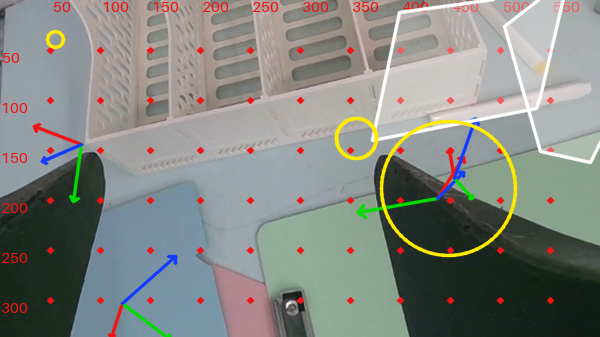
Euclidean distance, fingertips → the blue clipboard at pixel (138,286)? Around 32.9 centimetres
